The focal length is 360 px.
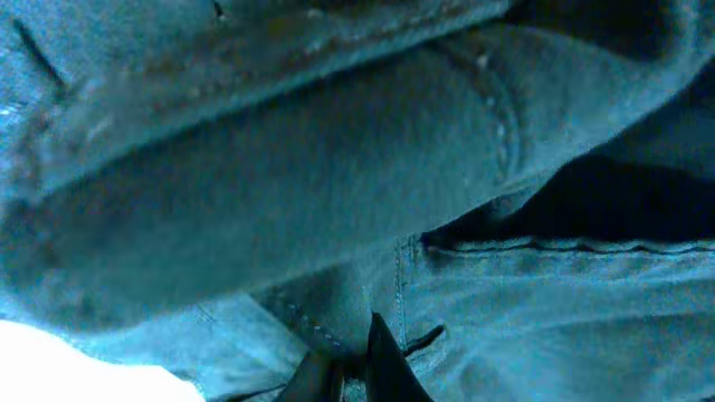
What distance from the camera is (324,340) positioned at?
76 millimetres

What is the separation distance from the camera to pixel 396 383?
6.0cm
